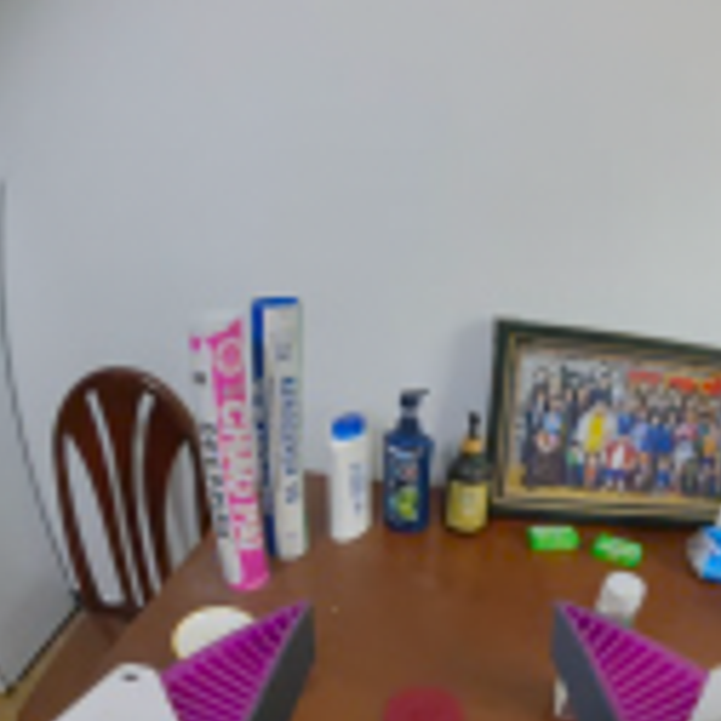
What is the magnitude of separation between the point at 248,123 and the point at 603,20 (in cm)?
69.0

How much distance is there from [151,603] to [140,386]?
0.454 metres

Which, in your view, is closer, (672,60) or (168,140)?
(672,60)

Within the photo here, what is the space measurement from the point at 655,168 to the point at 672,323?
0.287 metres

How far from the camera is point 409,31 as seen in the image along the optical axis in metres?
0.767

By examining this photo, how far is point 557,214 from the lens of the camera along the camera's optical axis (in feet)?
2.586

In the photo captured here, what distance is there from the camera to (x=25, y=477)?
1343mm

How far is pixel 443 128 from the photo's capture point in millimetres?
800

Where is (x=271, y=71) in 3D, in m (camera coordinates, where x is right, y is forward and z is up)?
(-0.191, 0.840, 0.562)

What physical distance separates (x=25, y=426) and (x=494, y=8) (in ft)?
5.025

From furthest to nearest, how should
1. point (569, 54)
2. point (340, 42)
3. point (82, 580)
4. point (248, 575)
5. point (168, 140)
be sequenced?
point (82, 580)
point (168, 140)
point (340, 42)
point (569, 54)
point (248, 575)

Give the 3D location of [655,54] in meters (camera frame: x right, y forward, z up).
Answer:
(0.500, 0.665, 0.592)

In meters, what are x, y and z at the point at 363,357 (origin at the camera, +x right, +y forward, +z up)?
(0.004, 0.926, 0.006)

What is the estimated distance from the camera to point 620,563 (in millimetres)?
678

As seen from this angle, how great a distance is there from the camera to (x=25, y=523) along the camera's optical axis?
1.340 metres

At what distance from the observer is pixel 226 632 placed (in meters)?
0.500

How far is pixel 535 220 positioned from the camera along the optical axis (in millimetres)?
801

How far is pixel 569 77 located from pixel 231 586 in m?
0.997

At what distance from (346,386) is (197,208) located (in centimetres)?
46.7

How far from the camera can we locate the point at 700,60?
64.0 centimetres

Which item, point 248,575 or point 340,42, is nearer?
point 248,575

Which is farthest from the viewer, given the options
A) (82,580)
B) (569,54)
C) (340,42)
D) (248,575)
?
(82,580)

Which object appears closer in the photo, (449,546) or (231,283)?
(449,546)
